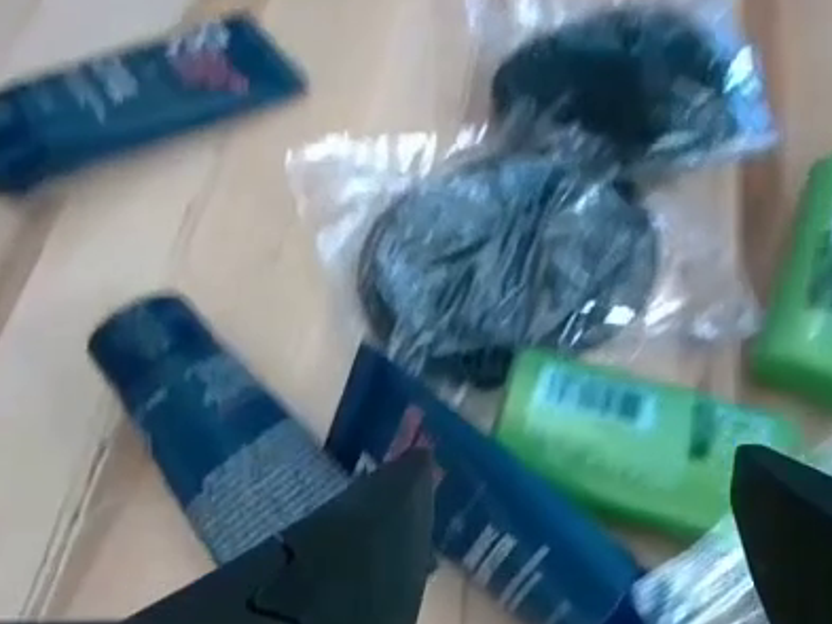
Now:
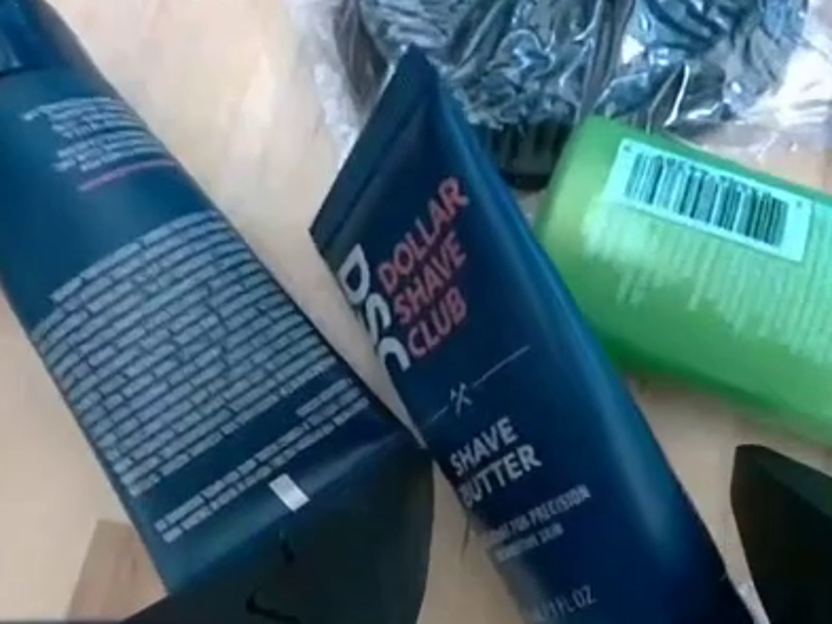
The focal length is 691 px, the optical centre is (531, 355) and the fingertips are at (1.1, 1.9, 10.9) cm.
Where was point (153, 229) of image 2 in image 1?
[258, 436]
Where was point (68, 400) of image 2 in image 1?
[211, 548]
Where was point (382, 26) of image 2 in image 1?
[391, 295]
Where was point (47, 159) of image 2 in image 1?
[199, 400]
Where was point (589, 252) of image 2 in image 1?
[527, 434]
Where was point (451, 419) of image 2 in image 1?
[454, 543]
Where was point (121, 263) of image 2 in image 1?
[240, 459]
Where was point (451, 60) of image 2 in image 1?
[436, 313]
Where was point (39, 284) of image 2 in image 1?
[190, 478]
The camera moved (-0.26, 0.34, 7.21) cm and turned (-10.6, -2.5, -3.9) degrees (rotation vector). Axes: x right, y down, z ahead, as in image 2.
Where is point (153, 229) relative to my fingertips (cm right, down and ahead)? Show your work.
Same point in image 1: (258, 436)
Lens distortion: small
Without the rotation = (258, 436) rotated by (10.6, 2.5, 3.9) degrees = (292, 290)
Shift in x = 292 - 153 = 139 px
Pixels from centre = 292 - 531 = -239 px
Depth = (focal length * move right - pixels from centre * move ahead) / shift = (691 * (-0.26) - (-239) * 7.21) / 139 = (-179.66 - (-1723.19)) / 139 = 1543.53 / 139 = 11.1 cm
Right of the camera = (x - centre x) * depth / focal length = (153 - 531) * 11.1 / 691 = -6.1 cm
Down from the camera = (y - centre y) * depth / focal length = (229 - 355) * 11.1 / 691 = -2.0 cm
Offset = (right, down, depth) - fingertips = (-6.1, -2.0, 11.1) - (1.1, 1.9, 10.9) = (-7.2, -3.9, 0.2) cm
Would the fingertips close on that exact spot? no
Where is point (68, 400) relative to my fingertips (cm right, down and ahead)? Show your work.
Same point in image 1: (211, 548)
Lens distortion: small
Without the rotation = (211, 548) rotated by (10.6, 2.5, 3.9) degrees = (248, 393)
Shift in x = 248 - 68 = 180 px
Pixels from centre = 248 - 531 = -283 px
Depth = (focal length * move right - pixels from centre * move ahead) / shift = (691 * (-0.26) - (-283) * 7.21) / 180 = (-179.66 - (-2040.43)) / 180 = 1860.77 / 180 = 10.3 cm
Right of the camera = (x - centre x) * depth / focal length = (68 - 531) * 10.3 / 691 = -6.9 cm
Down from the camera = (y - centre y) * depth / focal length = (400 - 355) * 10.3 / 691 = 0.7 cm
Offset = (right, down, depth) - fingertips = (-6.9, 0.7, 10.3) - (1.1, 1.9, 10.9) = (-8.0, -1.2, -0.6) cm
Would the fingertips close on that exact spot? no
